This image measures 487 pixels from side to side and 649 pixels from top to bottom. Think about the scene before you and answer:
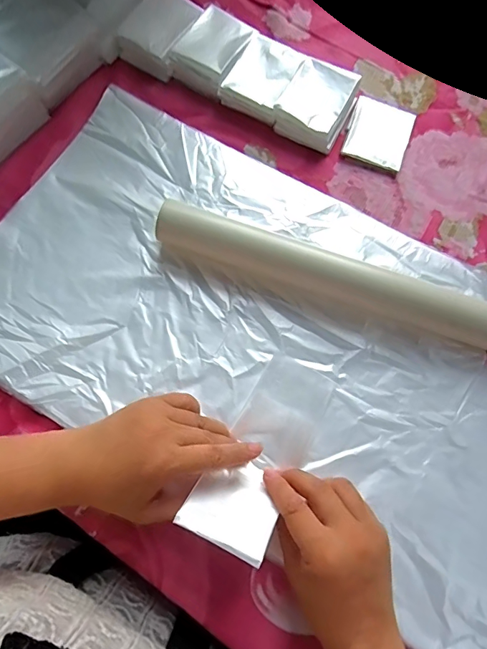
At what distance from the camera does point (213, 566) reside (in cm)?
31.1

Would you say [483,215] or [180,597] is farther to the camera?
[483,215]

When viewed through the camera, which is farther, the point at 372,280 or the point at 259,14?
the point at 259,14

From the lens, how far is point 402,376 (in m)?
0.359

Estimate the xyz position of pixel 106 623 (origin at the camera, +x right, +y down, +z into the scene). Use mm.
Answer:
(-94, 204, 278)

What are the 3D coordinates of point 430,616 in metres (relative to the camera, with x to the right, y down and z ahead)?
(0.140, 0.218, 0.305)

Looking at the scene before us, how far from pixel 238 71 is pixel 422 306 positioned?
0.306 meters

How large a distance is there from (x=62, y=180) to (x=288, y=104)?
23.9 cm

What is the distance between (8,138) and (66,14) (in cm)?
13.2

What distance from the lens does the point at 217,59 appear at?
429mm

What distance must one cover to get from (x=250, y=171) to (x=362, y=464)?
0.977 ft

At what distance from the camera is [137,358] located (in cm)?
35.8

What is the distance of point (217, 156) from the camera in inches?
16.46

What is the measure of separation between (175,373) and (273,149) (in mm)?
259

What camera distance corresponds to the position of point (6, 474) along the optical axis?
0.871 feet

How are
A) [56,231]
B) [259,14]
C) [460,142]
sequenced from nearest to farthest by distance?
[56,231], [460,142], [259,14]

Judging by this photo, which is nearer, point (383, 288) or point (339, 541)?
point (339, 541)

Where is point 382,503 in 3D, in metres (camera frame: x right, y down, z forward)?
(0.111, 0.144, 0.328)

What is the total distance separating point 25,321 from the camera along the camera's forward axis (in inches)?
14.36

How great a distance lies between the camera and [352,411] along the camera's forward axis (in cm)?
35.0

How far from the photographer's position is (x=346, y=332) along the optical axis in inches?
14.46

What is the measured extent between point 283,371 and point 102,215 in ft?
0.753

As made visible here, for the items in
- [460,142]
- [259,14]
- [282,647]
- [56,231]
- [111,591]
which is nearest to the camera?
[282,647]
